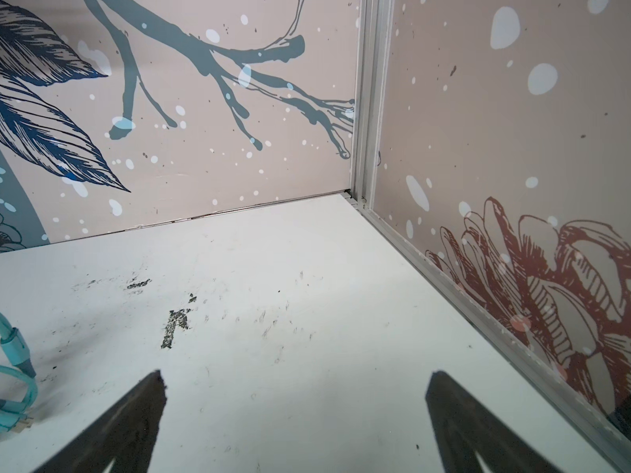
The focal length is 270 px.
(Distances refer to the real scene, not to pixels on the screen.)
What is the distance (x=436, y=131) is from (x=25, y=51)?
21.78 inches

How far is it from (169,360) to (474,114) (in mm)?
395

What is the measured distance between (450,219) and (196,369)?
0.348 meters

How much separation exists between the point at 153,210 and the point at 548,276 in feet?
1.819

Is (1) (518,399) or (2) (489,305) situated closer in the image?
(1) (518,399)

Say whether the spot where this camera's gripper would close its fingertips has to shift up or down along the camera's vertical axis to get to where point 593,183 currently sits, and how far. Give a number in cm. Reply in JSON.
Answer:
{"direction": "up", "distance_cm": 8.9}

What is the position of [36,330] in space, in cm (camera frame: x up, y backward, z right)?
(-9.2, -25.7, -29.3)

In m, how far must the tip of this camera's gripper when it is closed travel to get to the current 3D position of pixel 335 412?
0.134

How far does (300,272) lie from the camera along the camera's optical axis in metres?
0.335

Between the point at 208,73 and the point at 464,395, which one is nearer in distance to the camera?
the point at 464,395

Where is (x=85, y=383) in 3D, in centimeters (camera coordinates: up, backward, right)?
(-11.8, -21.5, -19.8)

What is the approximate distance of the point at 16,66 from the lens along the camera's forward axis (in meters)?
0.321

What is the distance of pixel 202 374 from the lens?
22.5 centimetres

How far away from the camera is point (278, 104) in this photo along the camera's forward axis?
45.3 cm

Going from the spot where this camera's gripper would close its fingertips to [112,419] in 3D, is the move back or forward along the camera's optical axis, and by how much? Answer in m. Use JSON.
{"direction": "back", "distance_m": 0.028}

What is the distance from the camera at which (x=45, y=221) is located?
40.4 cm

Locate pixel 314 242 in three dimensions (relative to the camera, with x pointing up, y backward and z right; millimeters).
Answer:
(-8, -390, -2)

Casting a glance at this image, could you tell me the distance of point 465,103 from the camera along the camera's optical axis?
31.6cm

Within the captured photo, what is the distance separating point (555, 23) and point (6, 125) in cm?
64.1

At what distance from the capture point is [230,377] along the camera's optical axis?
22.4cm

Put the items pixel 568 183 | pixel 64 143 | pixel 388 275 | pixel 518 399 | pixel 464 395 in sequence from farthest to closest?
pixel 64 143
pixel 388 275
pixel 568 183
pixel 518 399
pixel 464 395

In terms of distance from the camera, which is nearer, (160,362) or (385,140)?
(160,362)

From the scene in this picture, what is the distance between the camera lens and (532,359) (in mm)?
295

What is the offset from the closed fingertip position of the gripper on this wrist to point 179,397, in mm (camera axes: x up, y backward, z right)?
(-72, -113, -104)

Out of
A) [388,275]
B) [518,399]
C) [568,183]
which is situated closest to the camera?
[518,399]

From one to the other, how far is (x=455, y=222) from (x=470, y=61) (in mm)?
175

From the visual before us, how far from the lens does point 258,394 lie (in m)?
0.213
